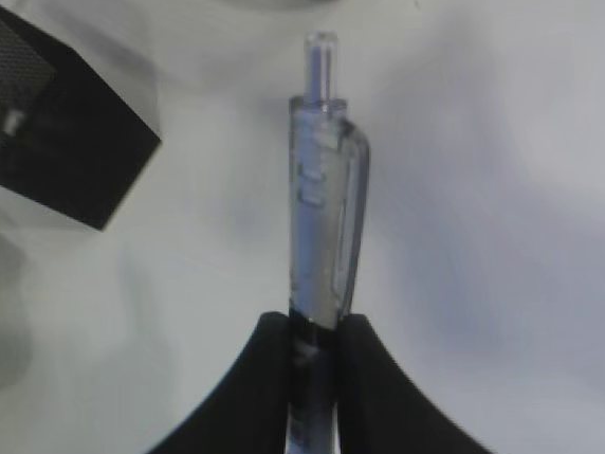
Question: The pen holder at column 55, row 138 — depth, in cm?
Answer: Looks like 25.0 cm.

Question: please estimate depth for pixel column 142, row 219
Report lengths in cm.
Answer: About 34.0 cm from the camera.

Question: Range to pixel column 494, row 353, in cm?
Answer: That's 30.0 cm.

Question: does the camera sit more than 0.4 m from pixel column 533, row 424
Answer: No

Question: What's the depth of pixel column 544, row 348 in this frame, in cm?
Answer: It's 29.8 cm away.

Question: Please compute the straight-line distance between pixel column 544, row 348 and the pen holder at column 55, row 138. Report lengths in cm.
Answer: Best guess: 28.2 cm.

